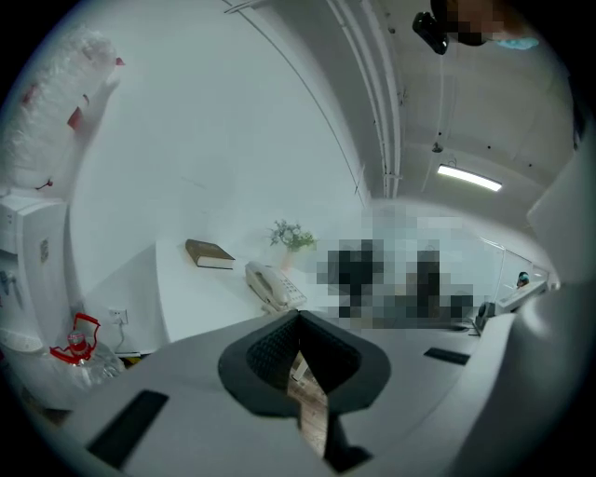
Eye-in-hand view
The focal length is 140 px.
what is distance of the surface at (240, 217) to the camera
[m] A rough figure will do.
Answer: approx. 0.76 metres
Depth-wise, the surface at (325, 147) or the surface at (258, 259): which comes first?
Answer: the surface at (258, 259)
In terms of depth, which comes first from the camera: the surface at (375, 159) or the surface at (356, 119)?
Answer: the surface at (356, 119)
How far does the surface at (274, 306) lie from the point of view of this shot? [m] A rough figure will do.
Answer: approx. 0.37 metres
From where this photo was taken, how far away is the surface at (264, 125)? [m] A rough figure will do.
Answer: approx. 0.67 metres
what is distance between the surface at (325, 147) and the surface at (356, 119)
[m] A rough figure will do.
Answer: approx. 1.03 metres
